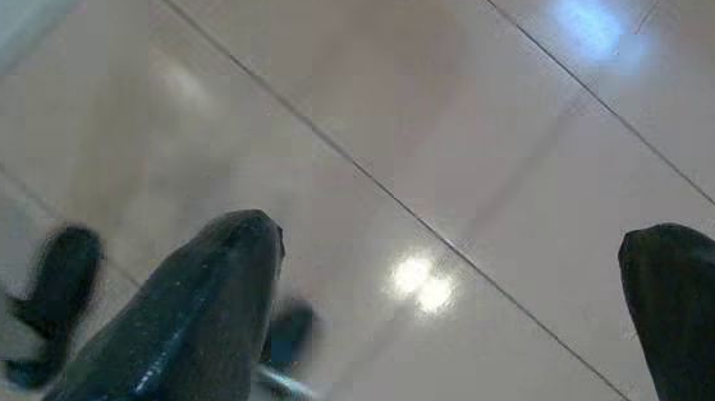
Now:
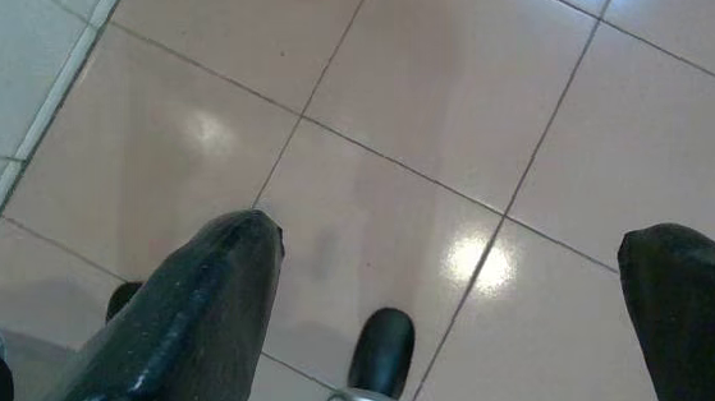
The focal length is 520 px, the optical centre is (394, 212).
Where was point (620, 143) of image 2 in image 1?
[578, 209]
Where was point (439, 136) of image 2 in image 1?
[414, 158]
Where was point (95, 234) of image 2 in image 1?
[51, 168]
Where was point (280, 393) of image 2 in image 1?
hidden
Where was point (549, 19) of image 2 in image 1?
[543, 77]
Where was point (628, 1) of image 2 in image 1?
[618, 81]
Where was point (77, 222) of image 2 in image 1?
[35, 152]
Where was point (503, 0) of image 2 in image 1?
[505, 47]
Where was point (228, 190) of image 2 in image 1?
[197, 159]
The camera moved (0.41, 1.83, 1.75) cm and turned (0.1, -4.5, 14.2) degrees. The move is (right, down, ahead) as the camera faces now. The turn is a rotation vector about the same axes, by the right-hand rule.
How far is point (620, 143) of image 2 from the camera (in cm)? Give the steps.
Match in image 1: (578, 209)
Lens distortion: small
Without the rotation = (578, 209) rotated by (-0.1, 4.5, -14.2) degrees = (618, 158)
Shift in y = 158 - 143 = 15 px
Pixels from centre = 158 - 212 = -54 px
Depth = (focal length * move down - pixels from centre * move ahead) / shift = (520 * 1.83 - (-54) * 1.75) / 15 = (951.6 - (-94.5)) / 15 = 1046.1 / 15 = 69.7 cm
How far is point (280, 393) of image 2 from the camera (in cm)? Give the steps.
Match in image 1: hidden, so can't triangulate
Depth: about 65.2 cm
